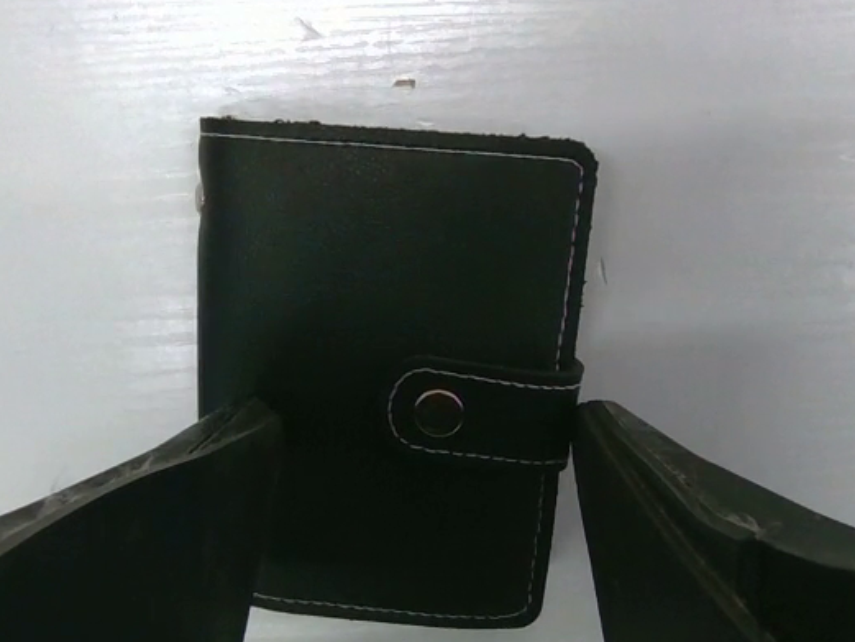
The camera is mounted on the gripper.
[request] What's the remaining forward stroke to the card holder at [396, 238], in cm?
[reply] 2.0 centimeters
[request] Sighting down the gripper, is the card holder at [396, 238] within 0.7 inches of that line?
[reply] nope
